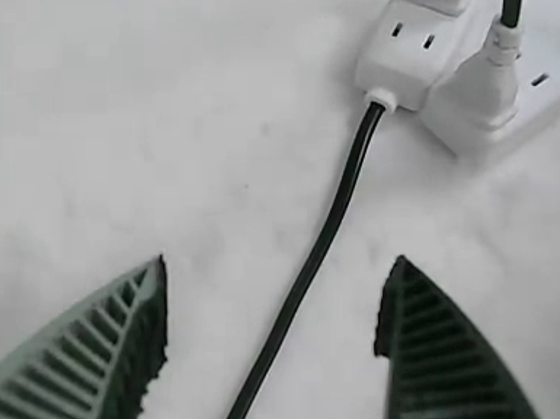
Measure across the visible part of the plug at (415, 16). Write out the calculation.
True span ~ 3.1 cm
Edge pixels: (390, 1), (460, 43)
Apparent span = sqrt((460 - 390)**2 + (43 - 1)**2) = 82 px
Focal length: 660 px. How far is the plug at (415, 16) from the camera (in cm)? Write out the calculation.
Depth = focal length * true span / apparent span = 660 * 3.1 / 82 = 25.0 cm
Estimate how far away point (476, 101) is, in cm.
22.0
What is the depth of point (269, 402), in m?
0.202
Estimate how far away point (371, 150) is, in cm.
24.5
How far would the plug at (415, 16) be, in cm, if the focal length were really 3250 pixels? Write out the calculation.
Depth = focal length * true span / apparent span = 3250 * 3.1 / 82 = 122.9 cm
